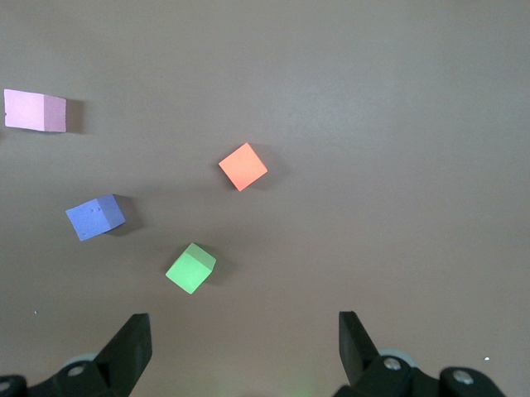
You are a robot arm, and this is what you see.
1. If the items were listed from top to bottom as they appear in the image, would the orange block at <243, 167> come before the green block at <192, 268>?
yes
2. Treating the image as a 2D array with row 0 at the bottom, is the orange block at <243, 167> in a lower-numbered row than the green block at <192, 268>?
no
